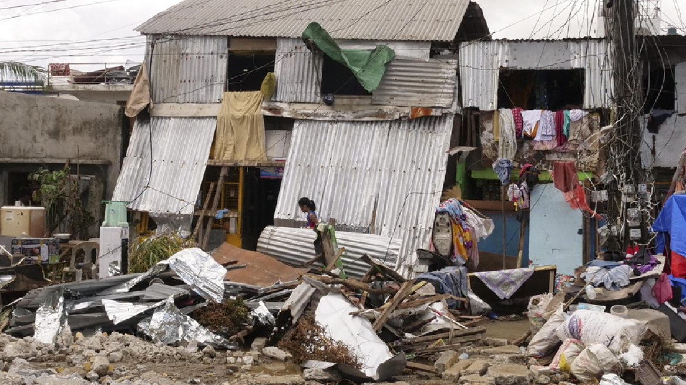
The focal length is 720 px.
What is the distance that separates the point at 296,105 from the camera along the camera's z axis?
15.7m

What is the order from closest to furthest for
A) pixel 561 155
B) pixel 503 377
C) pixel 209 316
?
pixel 503 377, pixel 209 316, pixel 561 155

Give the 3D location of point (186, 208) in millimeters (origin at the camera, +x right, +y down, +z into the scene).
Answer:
(-3439, 355, 15727)

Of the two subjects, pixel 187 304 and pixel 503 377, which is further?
pixel 187 304

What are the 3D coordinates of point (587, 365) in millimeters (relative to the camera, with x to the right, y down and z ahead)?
(2610, 1845, 7637)

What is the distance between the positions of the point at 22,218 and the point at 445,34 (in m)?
9.03

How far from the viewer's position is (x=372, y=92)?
49.9 feet

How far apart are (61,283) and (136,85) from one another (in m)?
6.73

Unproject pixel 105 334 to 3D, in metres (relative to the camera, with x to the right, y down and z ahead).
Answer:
(-3.13, 1.88, 9.44)

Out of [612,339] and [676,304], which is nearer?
[612,339]

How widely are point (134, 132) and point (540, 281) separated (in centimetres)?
988

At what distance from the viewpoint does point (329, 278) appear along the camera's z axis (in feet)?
33.9

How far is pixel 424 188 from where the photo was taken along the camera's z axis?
46.9 ft

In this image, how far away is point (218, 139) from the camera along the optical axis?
1605 cm

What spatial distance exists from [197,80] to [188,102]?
56cm

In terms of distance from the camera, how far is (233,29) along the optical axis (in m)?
16.2

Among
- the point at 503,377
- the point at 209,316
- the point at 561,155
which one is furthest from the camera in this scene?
the point at 561,155

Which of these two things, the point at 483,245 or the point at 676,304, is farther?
the point at 483,245

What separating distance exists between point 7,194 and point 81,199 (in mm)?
1696

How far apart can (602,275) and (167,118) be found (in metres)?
10.7

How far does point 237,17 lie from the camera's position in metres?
16.6

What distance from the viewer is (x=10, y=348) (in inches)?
334

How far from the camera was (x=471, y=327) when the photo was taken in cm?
1002
